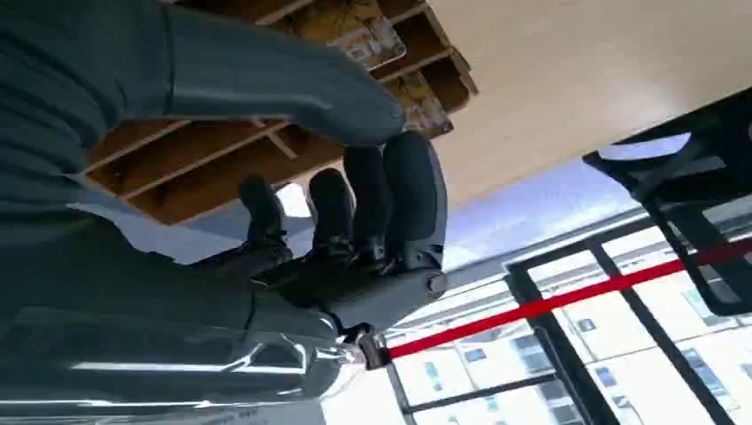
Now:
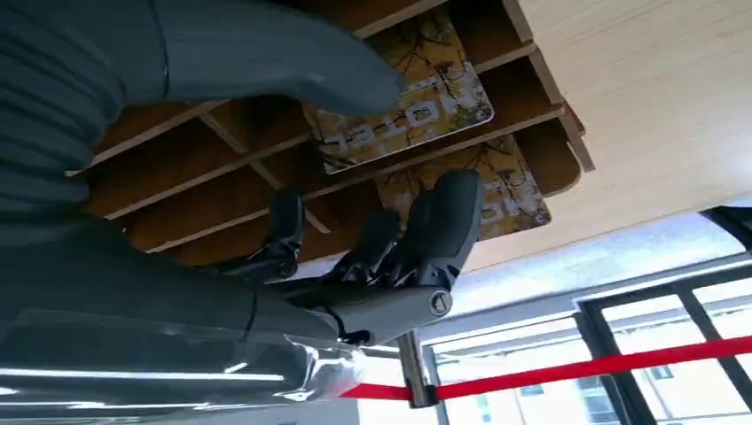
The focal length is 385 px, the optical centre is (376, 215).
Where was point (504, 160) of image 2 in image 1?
[417, 91]
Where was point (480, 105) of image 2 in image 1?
[396, 45]
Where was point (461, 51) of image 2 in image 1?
[378, 9]
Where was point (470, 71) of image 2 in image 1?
[386, 23]
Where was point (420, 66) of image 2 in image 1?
[352, 22]
